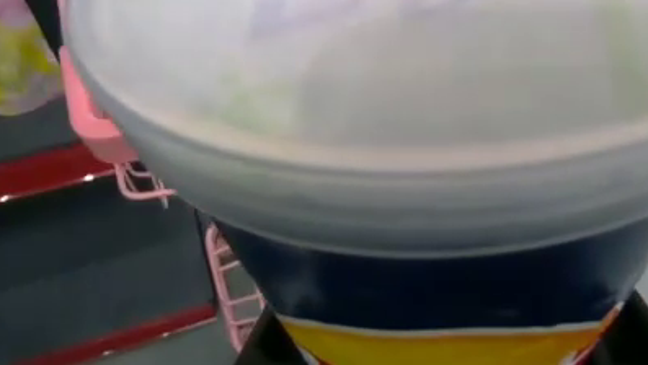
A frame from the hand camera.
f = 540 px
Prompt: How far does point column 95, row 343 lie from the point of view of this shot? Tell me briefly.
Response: About 0.914 meters.

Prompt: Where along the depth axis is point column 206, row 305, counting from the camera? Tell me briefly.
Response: I'd estimate 0.928 meters.

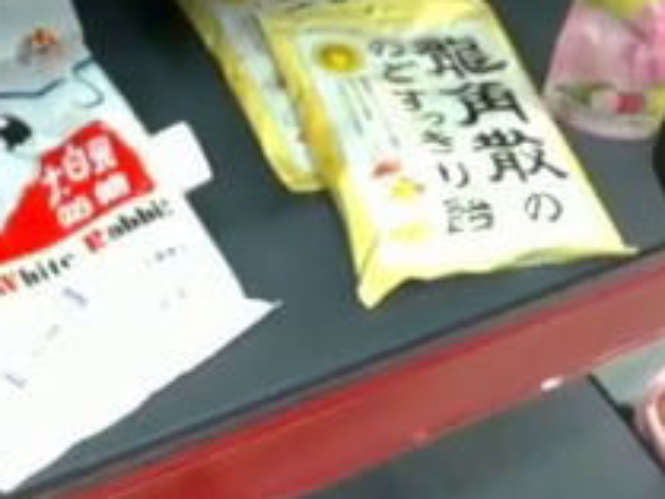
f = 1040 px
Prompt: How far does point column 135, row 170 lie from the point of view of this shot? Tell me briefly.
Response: About 0.462 meters.

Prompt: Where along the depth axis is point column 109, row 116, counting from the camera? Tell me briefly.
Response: I'd estimate 0.472 meters.

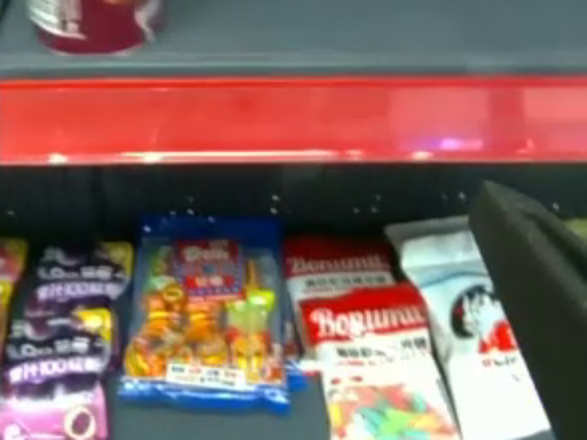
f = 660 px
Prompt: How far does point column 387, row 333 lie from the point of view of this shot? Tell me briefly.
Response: About 0.674 meters.

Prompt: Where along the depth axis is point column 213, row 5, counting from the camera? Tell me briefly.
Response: I'd estimate 0.356 meters.

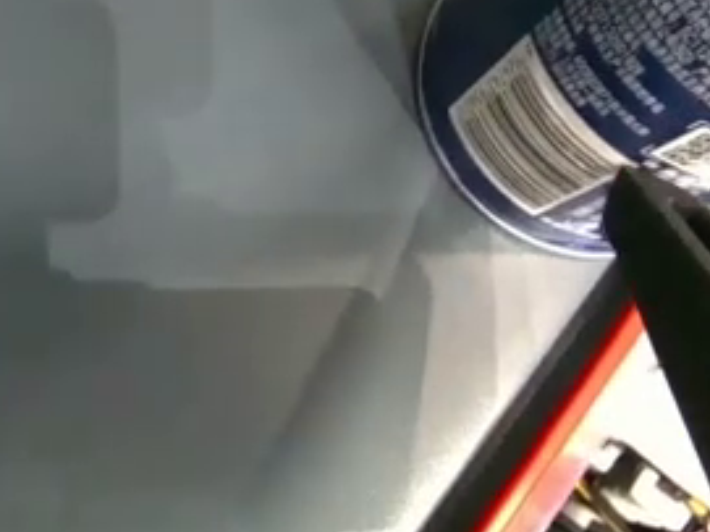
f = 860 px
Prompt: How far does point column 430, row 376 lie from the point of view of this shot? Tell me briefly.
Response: About 0.166 meters.

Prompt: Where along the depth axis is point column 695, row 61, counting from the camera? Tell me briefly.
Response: I'd estimate 0.112 meters.

